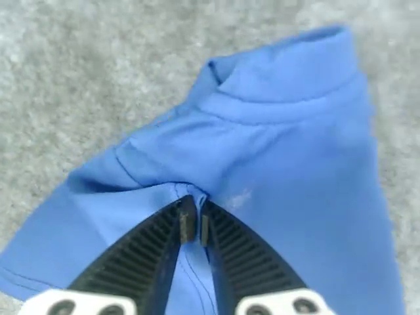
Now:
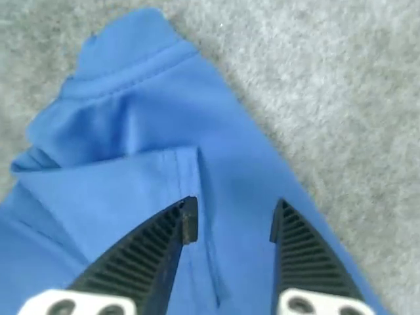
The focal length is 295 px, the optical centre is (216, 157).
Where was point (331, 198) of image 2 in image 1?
[410, 244]
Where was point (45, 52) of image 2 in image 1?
[181, 20]
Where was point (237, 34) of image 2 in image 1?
[399, 58]
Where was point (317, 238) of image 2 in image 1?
on the gripper
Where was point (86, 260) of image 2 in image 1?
hidden
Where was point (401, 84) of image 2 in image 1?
out of view
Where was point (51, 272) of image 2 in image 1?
hidden
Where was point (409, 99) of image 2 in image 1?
out of view
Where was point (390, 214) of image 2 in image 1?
out of view
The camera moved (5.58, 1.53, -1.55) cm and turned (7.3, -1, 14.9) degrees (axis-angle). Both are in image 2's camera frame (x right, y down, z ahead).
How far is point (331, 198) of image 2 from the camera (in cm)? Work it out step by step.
In image 1: (410, 244)
Lens distortion: small
With the camera's turn undone = (410, 244) rotated by (-7.3, 1, -14.9) degrees = (446, 230)
Disparity in x = 446 - 331 = 115 px
Pixels from centre = 446 - 216 = 230 px
Depth = (focal length * move right - pixels from centre * move ahead) / disparity = (295 * 5.58 - 230 * (-1.55)) / 115 = (1646.1 - (-356.5)) / 115 = 2002.6 / 115 = 17.4 cm
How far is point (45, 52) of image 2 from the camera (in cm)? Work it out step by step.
In image 1: (181, 20)
Lens distortion: small
With the camera's turn undone = (181, 20) rotated by (-7.3, 1, -14.9) degrees = (160, 75)
Disparity in x = 160 - 45 = 115 px
Pixels from centre = 160 - 216 = -56 px
Depth = (focal length * move right - pixels from centre * move ahead) / disparity = (295 * 5.58 - (-56) * (-1.55)) / 115 = (1646.1 - 86.8) / 115 = 1559.3 / 115 = 13.6 cm
